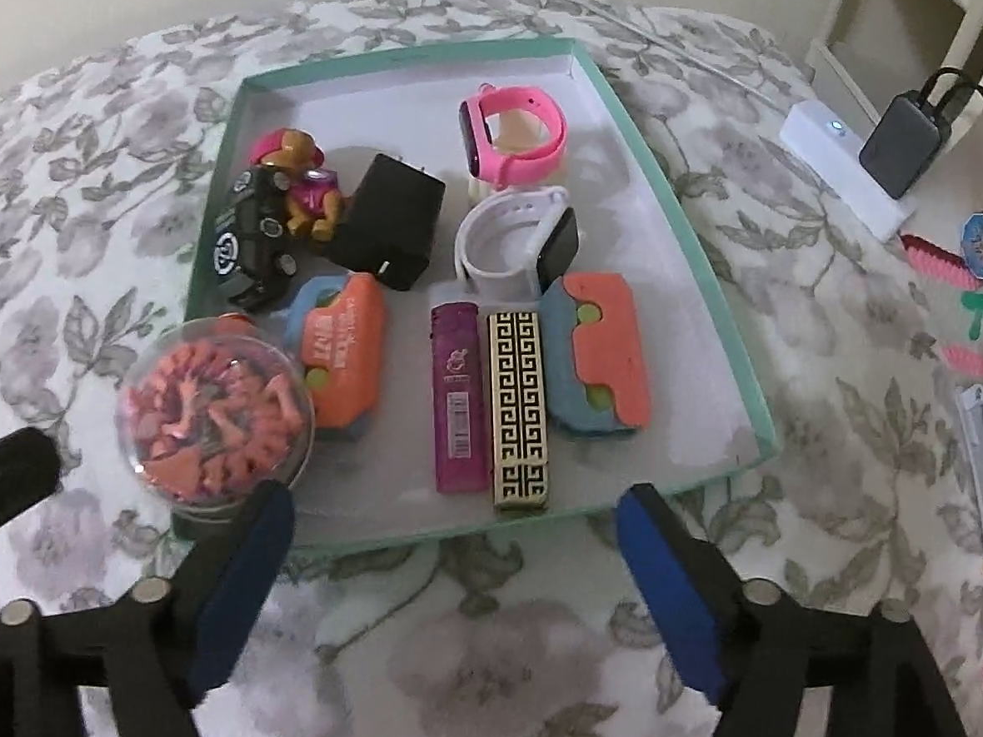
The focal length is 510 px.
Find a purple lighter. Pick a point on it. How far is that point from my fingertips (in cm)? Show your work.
Where the fingertips would meet: pixel (454, 489), depth ≈ 12.9 cm
Purple lighter: pixel (462, 451), depth ≈ 18.8 cm
Forward = object depth - fingertip depth = 18.8 - 12.9 = 5.9 cm
Right of the fingertips ≈ 0.3 cm
Down from the fingertips ≈ 0.2 cm
Total distance = sqrt(forward^2 + right^2 + down^2) = sqrt(5.9^2 + 0.3^2 + 0.2^2) = 5.9 cm
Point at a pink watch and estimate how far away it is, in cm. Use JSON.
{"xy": [531, 166], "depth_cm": 21.0}
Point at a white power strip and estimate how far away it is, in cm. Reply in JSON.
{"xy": [814, 131], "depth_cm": 26.7}
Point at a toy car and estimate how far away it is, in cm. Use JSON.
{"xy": [254, 263], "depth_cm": 20.7}
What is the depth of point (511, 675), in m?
0.158
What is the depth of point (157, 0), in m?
0.404
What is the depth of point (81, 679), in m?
0.056
